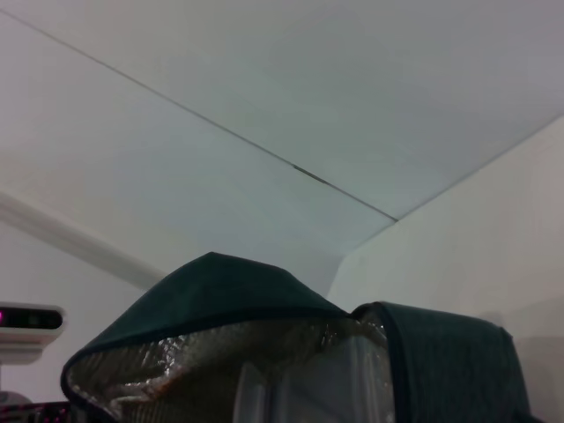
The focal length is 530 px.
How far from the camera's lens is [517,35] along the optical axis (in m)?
0.344

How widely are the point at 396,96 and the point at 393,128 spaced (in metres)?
0.043

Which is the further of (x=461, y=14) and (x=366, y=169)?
(x=366, y=169)

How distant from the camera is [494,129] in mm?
430

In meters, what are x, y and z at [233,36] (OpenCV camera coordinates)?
(-0.044, -0.143, 0.433)

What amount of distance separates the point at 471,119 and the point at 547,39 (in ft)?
0.320

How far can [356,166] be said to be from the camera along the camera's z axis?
546 millimetres

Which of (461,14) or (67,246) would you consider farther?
(67,246)

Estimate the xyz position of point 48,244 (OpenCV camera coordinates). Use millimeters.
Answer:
(-505, 66, 1137)

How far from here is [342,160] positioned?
0.544m

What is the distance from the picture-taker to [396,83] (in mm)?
419

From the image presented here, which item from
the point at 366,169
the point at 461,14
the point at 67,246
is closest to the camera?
the point at 461,14

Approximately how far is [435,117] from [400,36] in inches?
3.52

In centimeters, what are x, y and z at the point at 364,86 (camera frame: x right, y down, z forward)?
(6.2, -10.3, 43.4)

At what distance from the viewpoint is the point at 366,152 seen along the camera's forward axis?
51.6cm

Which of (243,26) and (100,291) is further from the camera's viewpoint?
(100,291)

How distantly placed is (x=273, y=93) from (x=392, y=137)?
0.115 m

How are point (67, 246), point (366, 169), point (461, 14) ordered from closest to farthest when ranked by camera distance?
1. point (461, 14)
2. point (366, 169)
3. point (67, 246)

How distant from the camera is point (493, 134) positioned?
0.437 m

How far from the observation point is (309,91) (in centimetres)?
46.2

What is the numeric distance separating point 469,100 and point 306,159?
0.650 feet

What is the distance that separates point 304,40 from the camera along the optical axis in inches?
16.11

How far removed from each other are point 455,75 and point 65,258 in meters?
0.976
